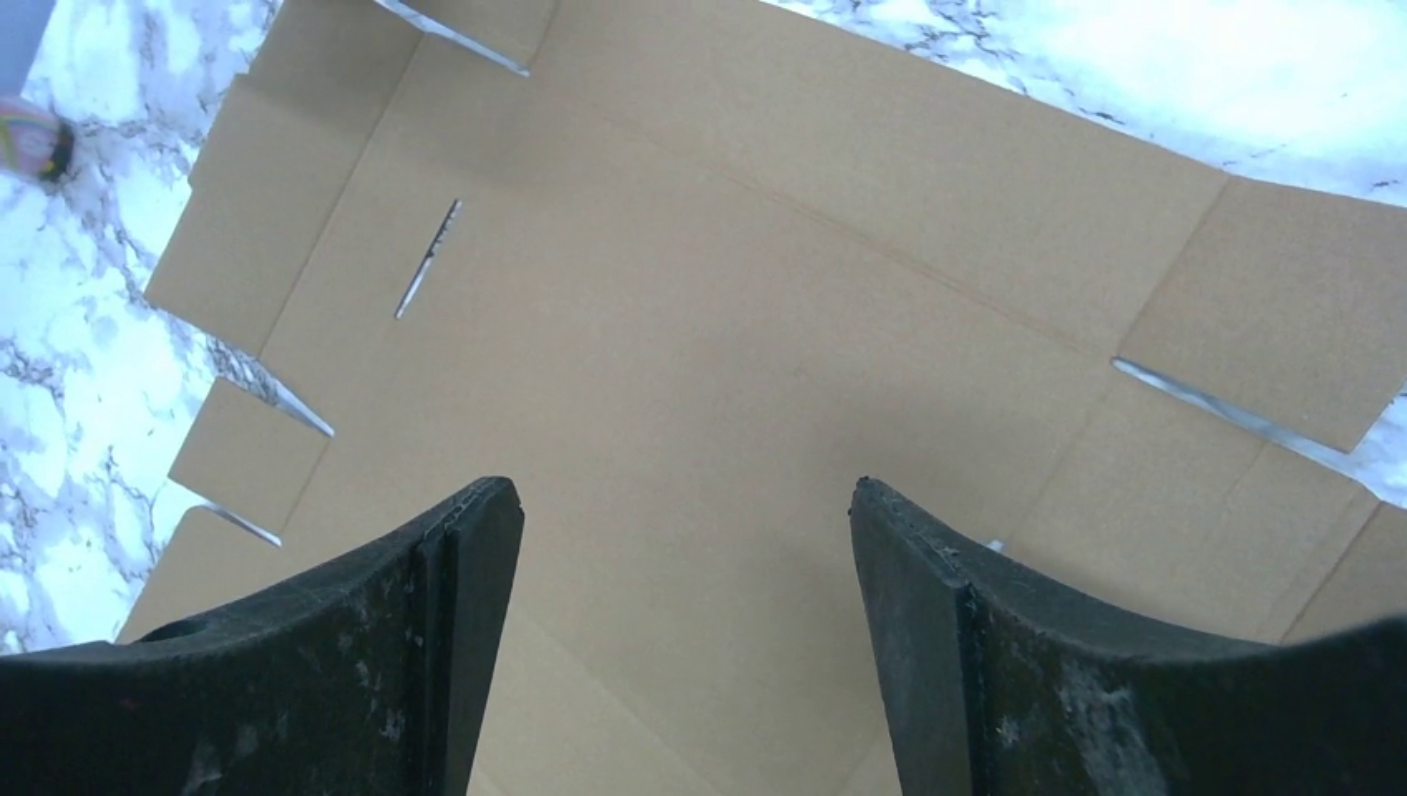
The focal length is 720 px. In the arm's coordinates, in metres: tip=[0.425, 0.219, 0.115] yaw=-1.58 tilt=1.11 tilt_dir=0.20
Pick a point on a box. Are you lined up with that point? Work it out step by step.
Box: pixel (798, 274)
Where the gripper would land if lowered straight down: (808, 512)
Offset right in the picture ≈ 0.000 m
Offset up in the picture ≈ 0.081 m
Picture right, in the arm's axes = (cos(yaw), sin(yaw)) = (cos(-1.58), sin(-1.58)) = (-0.009, -1.000)
Picture up, in the arm's axes = (-sin(yaw), cos(yaw)) = (1.000, -0.009)
Move = offset right × picture right + offset up × picture up = 0.000 × (-0.009, -1.000) + 0.081 × (1.000, -0.009) = (0.081, -0.001) m
Goal = tip + move = (0.425, 0.219) + (0.081, -0.001) = (0.506, 0.218) m
Distance to move = √(0.081² + (-0.001)²) = 0.081 m
Lined up (within 0.02 m)? 0.081 ≥ 0.02, so no
